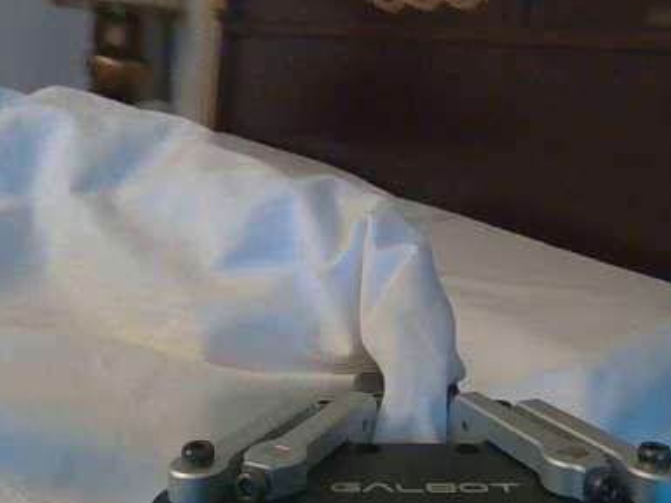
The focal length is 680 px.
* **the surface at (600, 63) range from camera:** 0.98 m
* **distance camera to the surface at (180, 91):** 2.47 m
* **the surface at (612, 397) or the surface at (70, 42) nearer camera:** The surface at (612, 397)
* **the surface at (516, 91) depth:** 1.11 m
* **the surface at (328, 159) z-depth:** 1.61 m
